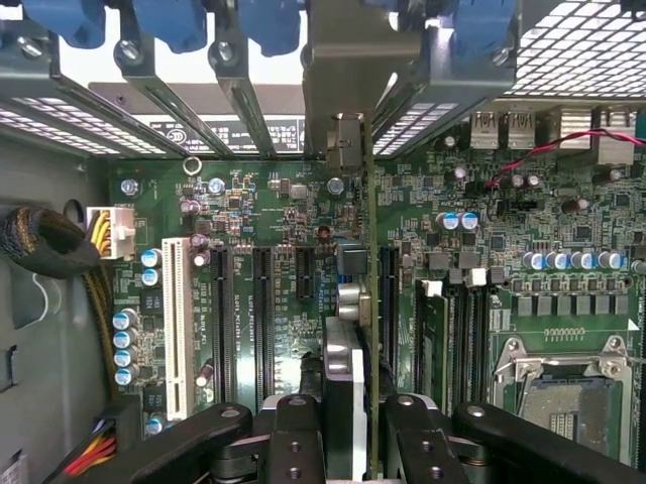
### Estimate the camera's range to the spot at (x=204, y=368).
A. 0.19 m B. 0.12 m
A.

### How far is the spot at (x=454, y=165) from me, looking through this camera?
A. 0.20 m B. 0.09 m
A.

### Say the depth of the green motherboard at (x=274, y=212).
A. 0.07 m B. 0.04 m C. 0.20 m D. 0.11 m
C.

### From the camera, how far is the spot at (x=61, y=116)?
A. 0.37 m B. 0.21 m C. 0.12 m D. 0.67 m
C.

### depth from camera for the spot at (x=431, y=289)
A. 0.79 m B. 0.38 m C. 1.64 m D. 0.18 m
D.

### Give the depth of the spot at (x=322, y=281) relative to the camera.
A. 0.09 m B. 0.20 m
B.

### So how far is the green motherboard at (x=274, y=212) from the spot at (x=322, y=281)?
A. 0.03 m B. 0.06 m C. 0.10 m D. 0.04 m
D.

